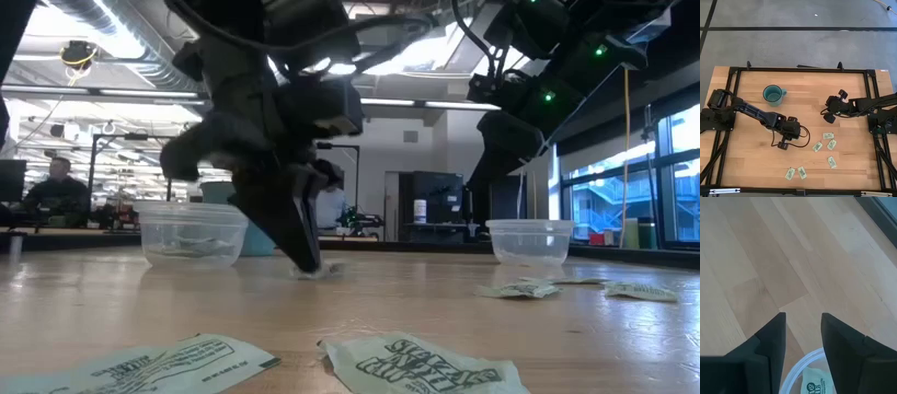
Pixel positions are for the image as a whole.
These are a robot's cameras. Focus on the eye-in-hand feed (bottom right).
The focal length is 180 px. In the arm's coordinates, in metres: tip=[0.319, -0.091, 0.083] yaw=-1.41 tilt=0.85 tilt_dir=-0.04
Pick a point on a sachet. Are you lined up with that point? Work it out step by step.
Sachet: at (818, 385)
Going straight down, the gripper lands at: (778, 350)
Error right in the picture ≈ 0.043 m
Error up in the picture ≈ -0.033 m
Picture right, in the arm's axes = (cos(yaw), sin(yaw)) = (cos(-1.41), sin(-1.41)) = (0.160, -0.987)
Picture up, in the arm's axes = (-sin(yaw), cos(yaw)) = (0.987, 0.160)
Move = error right × picture right + error up × picture up = 0.043 × (0.160, -0.987) + (-0.033) × (0.987, 0.160) = (-0.026, -0.048) m
Goal = tip + move = (0.319, -0.091) + (-0.026, -0.048) = (0.293, -0.139) m
Distance to move = √((-0.026)² + (-0.048)²) = 0.055 m
Lined up (within 0.02 m)? 0.055 ≥ 0.02, so no
